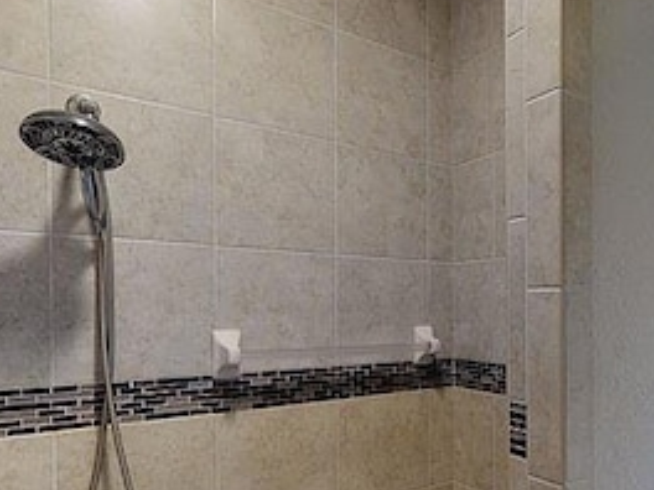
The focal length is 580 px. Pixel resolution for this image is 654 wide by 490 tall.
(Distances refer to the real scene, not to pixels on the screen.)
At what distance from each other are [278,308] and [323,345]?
16 cm

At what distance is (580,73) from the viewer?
86 cm

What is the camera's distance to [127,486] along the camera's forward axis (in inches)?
50.6

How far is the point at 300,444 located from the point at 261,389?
19 centimetres

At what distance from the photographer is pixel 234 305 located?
59.1 inches

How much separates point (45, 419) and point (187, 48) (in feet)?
2.96

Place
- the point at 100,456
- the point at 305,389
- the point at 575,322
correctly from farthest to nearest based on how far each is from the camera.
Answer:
the point at 305,389
the point at 100,456
the point at 575,322

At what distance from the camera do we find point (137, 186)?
1424mm

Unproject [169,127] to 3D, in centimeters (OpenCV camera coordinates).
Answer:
(-35, -26, 148)

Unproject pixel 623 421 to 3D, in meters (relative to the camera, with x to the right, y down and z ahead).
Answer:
(0.49, 0.29, 0.86)

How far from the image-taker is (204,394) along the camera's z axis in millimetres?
1439

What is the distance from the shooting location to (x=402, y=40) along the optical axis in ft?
6.00

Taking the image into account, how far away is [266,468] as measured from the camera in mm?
1477

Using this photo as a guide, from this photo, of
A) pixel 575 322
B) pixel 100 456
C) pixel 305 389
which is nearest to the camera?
pixel 575 322

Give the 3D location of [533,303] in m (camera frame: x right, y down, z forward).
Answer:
(0.33, 0.09, 0.85)

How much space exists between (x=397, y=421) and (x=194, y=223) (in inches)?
31.7

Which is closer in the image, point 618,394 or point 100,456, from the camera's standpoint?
point 618,394

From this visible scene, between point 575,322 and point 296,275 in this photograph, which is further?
point 296,275

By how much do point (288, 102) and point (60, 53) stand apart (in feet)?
1.70

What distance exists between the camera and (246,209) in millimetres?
1542

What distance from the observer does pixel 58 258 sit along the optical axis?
1.34 m

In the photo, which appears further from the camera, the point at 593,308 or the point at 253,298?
the point at 253,298

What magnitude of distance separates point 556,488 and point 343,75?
1288 mm
